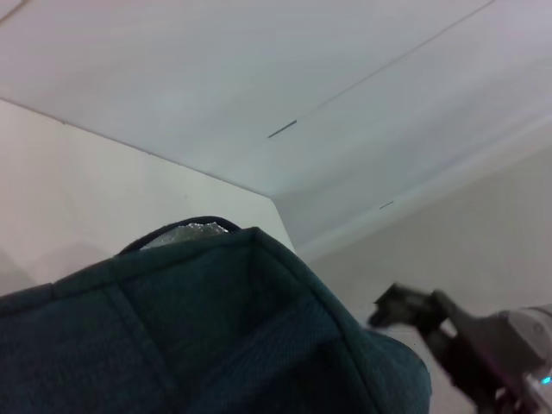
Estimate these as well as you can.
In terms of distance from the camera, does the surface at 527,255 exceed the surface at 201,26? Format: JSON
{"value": true}
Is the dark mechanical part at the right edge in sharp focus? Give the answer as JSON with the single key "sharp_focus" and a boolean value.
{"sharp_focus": false}
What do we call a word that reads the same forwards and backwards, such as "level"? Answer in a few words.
A palindrome
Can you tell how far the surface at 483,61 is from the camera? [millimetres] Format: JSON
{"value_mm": 726}
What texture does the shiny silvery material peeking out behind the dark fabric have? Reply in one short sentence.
It looks crinkled, like foil.
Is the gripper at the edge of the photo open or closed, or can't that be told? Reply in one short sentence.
It can't be told for sure, because the dark mechanical part at the right edge is blurry and only partly in view.
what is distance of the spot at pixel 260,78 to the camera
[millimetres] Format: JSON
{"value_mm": 546}
